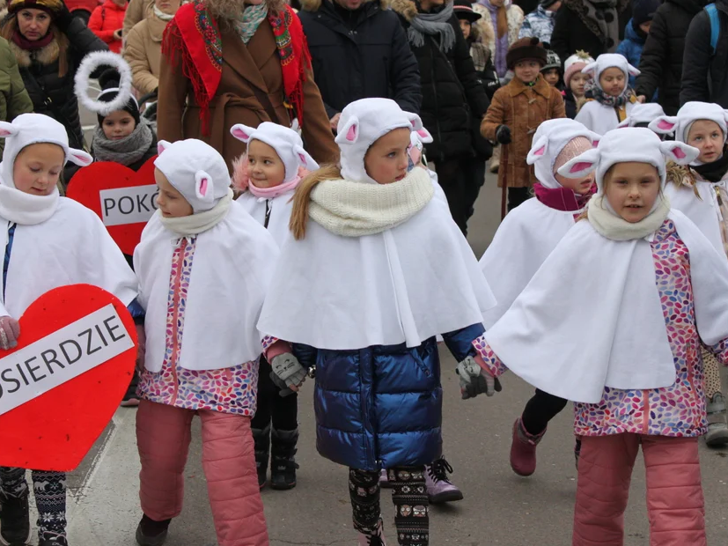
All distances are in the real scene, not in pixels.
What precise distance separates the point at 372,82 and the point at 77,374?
3.61m

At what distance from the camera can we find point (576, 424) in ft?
14.6

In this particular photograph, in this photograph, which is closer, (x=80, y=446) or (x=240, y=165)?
(x=80, y=446)

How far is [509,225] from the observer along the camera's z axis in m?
5.67

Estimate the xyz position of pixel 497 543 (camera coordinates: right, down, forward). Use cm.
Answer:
(53, 108, 501)

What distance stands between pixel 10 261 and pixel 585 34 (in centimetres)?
748

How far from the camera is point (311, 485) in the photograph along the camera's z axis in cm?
572

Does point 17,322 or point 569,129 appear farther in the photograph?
point 569,129

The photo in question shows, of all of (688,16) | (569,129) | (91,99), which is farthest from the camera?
(688,16)

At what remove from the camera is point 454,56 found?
30.2ft

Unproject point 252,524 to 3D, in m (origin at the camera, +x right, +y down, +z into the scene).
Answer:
(-0.41, 0.93, 4.63)

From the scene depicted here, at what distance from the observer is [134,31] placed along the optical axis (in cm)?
912

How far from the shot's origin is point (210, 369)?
187 inches

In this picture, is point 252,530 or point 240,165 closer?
point 252,530

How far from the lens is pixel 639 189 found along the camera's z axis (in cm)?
425

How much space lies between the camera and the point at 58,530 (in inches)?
185

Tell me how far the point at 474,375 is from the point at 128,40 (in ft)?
18.5

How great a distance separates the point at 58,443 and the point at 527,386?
3.33 metres

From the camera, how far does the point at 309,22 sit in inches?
307

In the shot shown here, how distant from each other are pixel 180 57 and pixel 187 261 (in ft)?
6.59

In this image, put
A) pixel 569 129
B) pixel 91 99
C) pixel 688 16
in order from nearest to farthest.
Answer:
pixel 569 129 → pixel 91 99 → pixel 688 16

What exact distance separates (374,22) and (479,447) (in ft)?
9.70

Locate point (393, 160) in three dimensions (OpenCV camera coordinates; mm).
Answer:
(102, -396, 4425)
